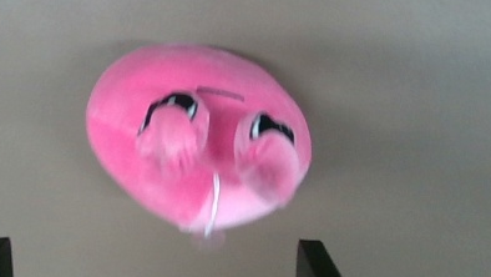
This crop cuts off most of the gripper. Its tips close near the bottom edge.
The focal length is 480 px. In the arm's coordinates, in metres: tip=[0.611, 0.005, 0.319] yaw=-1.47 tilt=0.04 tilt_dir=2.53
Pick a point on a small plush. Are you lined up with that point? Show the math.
Small plush: at (193, 129)
Spot straight below the gripper: (173, 160)
Gap right in the image ≈ 0.012 m
Gap up in the image ≈ 0.019 m
Image right, in the arm's axes = (cos(yaw), sin(yaw)) = (cos(-1.47), sin(-1.47)) = (0.101, -0.995)
Image up, in the arm's axes = (-sin(yaw), cos(yaw)) = (0.995, 0.101)
Move = gap right × image right + gap up × image up = 0.012 × (0.101, -0.995) + 0.019 × (0.995, 0.101) = (0.020, -0.010) m
New position = tip + move = (0.611, 0.005) + (0.020, -0.010) = (0.631, -0.005) m
Distance to move = √(0.020² + (-0.010)²) = 0.022 m
Lined up (within 0.02 m)? 0.022 ≥ 0.02, so no
